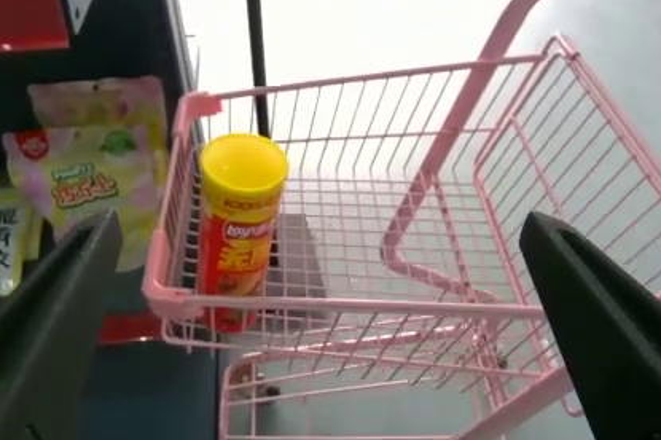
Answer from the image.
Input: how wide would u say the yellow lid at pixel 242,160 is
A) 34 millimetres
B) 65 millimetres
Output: B)
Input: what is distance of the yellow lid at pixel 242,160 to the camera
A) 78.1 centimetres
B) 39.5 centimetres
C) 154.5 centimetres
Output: B)
